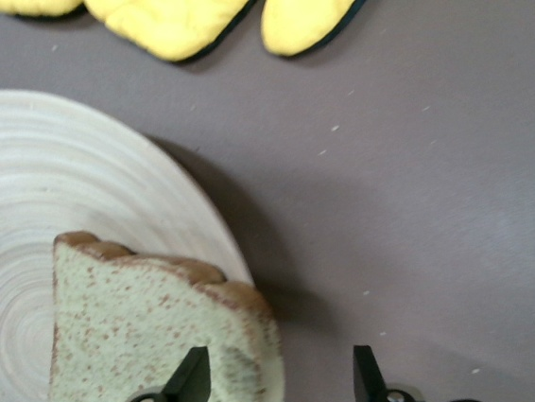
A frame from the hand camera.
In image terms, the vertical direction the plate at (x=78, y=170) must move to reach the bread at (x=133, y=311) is down.
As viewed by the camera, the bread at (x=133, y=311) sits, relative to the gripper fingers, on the left.
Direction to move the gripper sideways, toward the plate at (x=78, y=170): left.
